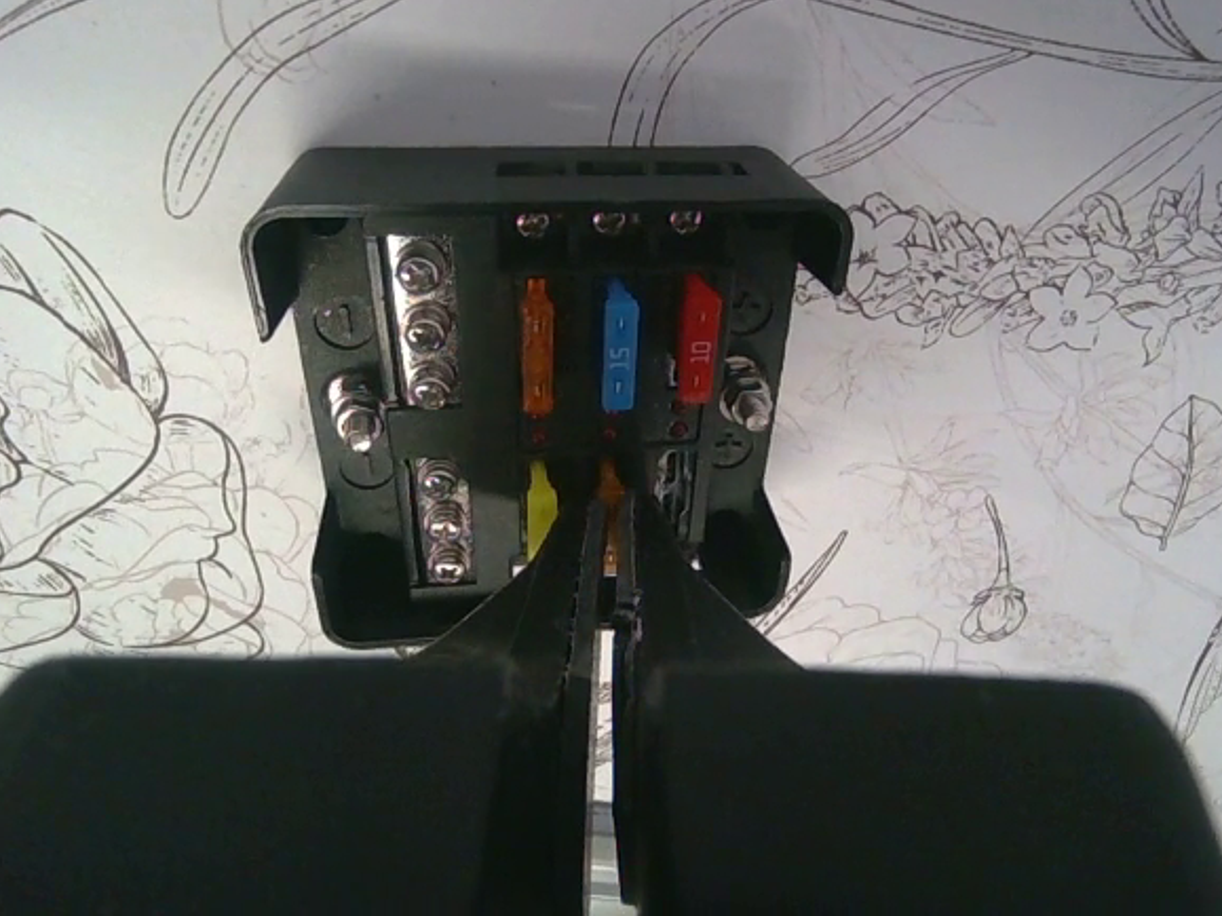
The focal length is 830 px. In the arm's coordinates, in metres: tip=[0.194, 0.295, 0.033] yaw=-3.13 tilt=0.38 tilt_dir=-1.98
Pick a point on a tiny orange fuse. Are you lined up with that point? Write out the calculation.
Tiny orange fuse: at (539, 313)
Going straight down, the gripper lands at: (569, 427)
Gap right in the image ≈ -0.007 m
Gap up in the image ≈ 0.039 m
Image right, in the arm's axes = (cos(yaw), sin(yaw)) = (cos(-3.13), sin(-3.13)) = (-1.000, -0.012)
Image up, in the arm's axes = (-sin(yaw), cos(yaw)) = (0.012, -1.000)
Move = gap right × image right + gap up × image up = -0.007 × (-1.000, -0.012) + 0.039 × (0.012, -1.000) = (0.007, -0.039) m
New position = tip + move = (0.194, 0.295) + (0.007, -0.039) = (0.201, 0.256) m
Distance to move = √(0.007² + (-0.039)²) = 0.040 m
Lined up (within 0.02 m)? 0.040 ≥ 0.02, so no
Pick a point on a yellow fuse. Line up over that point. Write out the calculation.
Yellow fuse: at (539, 488)
Going straight down, the gripper lands at: (569, 427)
Gap right in the image ≈ -0.008 m
Gap up in the image ≈ 0.006 m (measured parallel to the ground, though from here the point appears below the landing spot)
Image right, in the arm's axes = (cos(yaw), sin(yaw)) = (cos(-3.13), sin(-3.13)) = (-1.000, -0.012)
Image up, in the arm's axes = (-sin(yaw), cos(yaw)) = (0.012, -1.000)
Move = gap right × image right + gap up × image up = -0.008 × (-1.000, -0.012) + 0.006 × (0.012, -1.000) = (0.008, -0.006) m
New position = tip + move = (0.194, 0.295) + (0.008, -0.006) = (0.202, 0.289) m
Distance to move = √(0.008² + (-0.006)²) = 0.010 m
Already lined up (within 0.02 m)? 0.010 < 0.02, so yes
